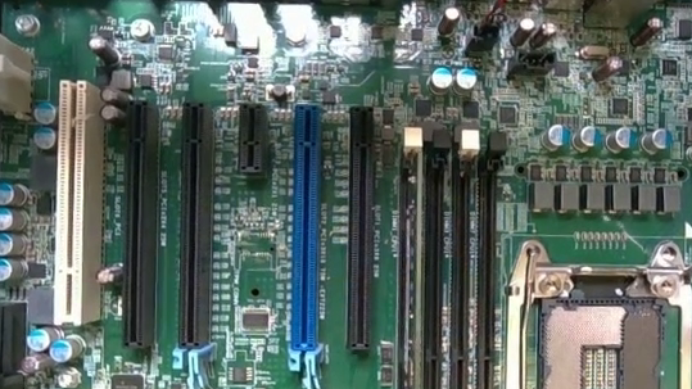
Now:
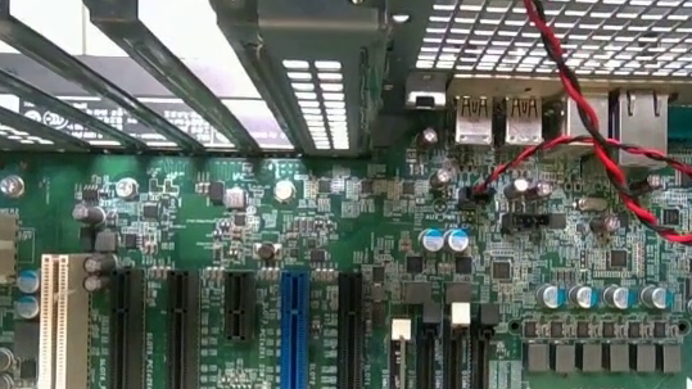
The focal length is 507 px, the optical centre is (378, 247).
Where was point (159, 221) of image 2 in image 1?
[174, 63]
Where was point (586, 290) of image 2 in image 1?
[589, 129]
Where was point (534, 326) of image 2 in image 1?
[540, 170]
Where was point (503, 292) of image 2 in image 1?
[510, 136]
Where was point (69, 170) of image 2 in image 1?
[85, 11]
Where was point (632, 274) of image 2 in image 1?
[633, 121]
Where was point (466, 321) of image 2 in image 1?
[476, 148]
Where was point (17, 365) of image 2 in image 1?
[33, 200]
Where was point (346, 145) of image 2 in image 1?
out of view
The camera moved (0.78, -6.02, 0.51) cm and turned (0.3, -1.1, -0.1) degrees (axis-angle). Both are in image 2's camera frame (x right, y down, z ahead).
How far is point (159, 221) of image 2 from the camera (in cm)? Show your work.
Same point in image 1: (174, 63)
Lens distortion: small
With the camera's turn undone = (174, 63) rotated by (-0.3, 1.1, 0.1) degrees = (186, 67)
Parallax in y = 67 - 221 = -154 px
Pixels from centre = 67 - 247 = -180 px
Depth = (focal length * move down - pixels from centre * move ahead) / parallax = (507 * (-6.02) - (-180) * 0.51) / (-154) = (-3052.14 - (-91.8)) / (-154) = -2960.34 / (-154) = 19.2 cm
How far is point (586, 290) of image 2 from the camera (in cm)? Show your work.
Same point in image 1: (589, 129)
Lens distortion: small
With the camera's turn undone = (589, 129) rotated by (-0.3, 1.1, 0.1) degrees = (600, 131)
Parallax in y = 131 - 290 = -159 px
Pixels from centre = 131 - 247 = -116 px
Depth = (focal length * move down - pixels from centre * move ahead) / parallax = (507 * (-6.02) - (-116) * 0.51) / (-159) = (-3052.14 - (-59.16)) / (-159) = -2992.98 / (-159) = 18.8 cm
